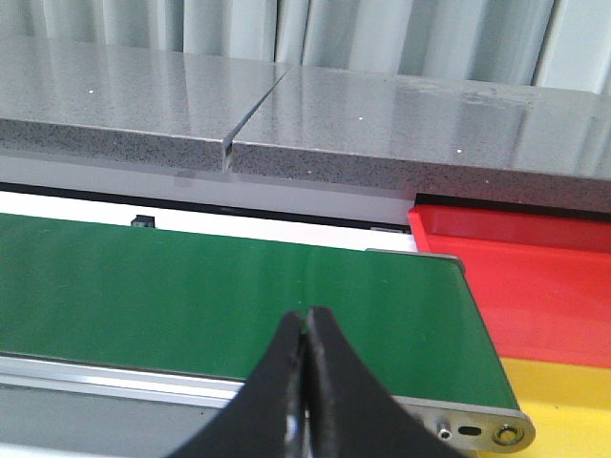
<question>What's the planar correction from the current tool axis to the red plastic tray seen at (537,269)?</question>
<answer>The gripper should go 245 millimetres right and 152 millimetres down.</answer>
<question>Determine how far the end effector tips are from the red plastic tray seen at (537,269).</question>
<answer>It measures 447 millimetres.</answer>
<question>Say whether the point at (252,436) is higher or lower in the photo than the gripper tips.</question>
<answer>The point at (252,436) is lower in the photo.</answer>
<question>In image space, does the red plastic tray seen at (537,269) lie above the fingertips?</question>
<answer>Yes.</answer>
